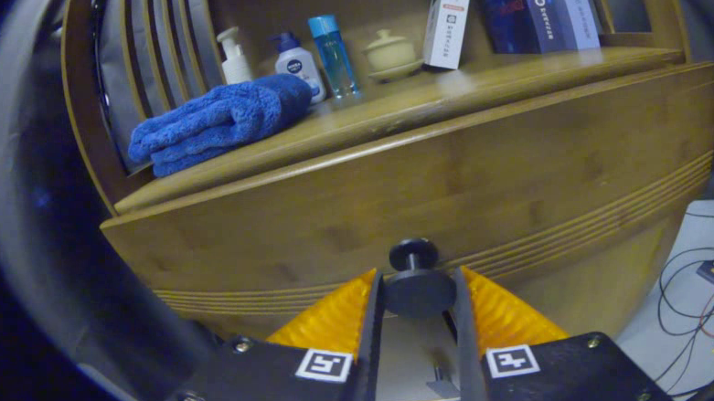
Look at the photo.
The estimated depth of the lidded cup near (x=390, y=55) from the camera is 13.7 inches.
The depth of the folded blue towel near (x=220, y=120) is 8.7 inches.
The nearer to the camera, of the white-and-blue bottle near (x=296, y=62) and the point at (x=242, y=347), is the point at (x=242, y=347).
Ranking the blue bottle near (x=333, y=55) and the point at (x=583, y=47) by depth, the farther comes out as the blue bottle near (x=333, y=55).
